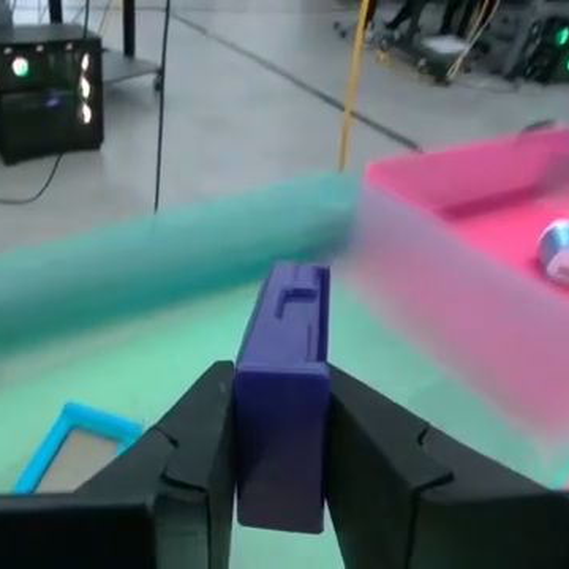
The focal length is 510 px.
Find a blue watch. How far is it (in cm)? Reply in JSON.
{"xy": [282, 388], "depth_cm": 8.4}
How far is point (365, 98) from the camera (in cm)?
335.7
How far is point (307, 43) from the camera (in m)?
4.33
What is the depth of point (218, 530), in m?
0.07
